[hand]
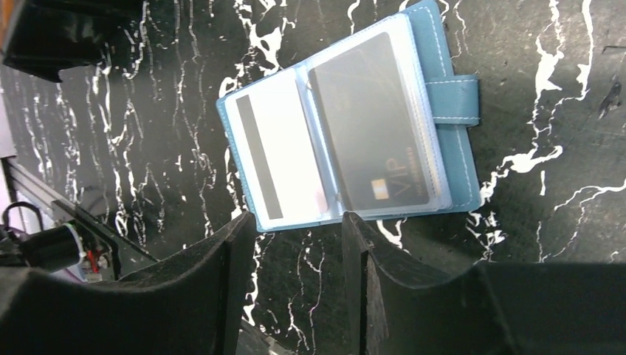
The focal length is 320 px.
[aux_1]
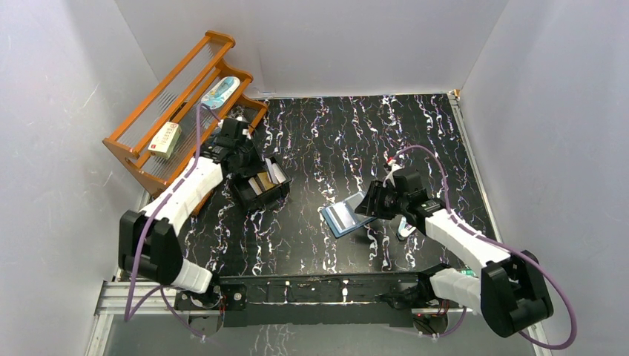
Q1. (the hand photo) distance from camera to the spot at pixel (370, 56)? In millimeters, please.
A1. 158 mm.

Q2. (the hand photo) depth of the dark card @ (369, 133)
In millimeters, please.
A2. 169 mm.

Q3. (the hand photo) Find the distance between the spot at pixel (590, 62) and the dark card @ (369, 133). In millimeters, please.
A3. 94 mm.

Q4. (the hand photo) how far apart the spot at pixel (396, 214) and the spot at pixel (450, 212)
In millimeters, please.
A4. 29 mm.

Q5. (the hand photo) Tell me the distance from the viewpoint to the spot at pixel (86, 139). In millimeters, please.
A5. 404 mm.

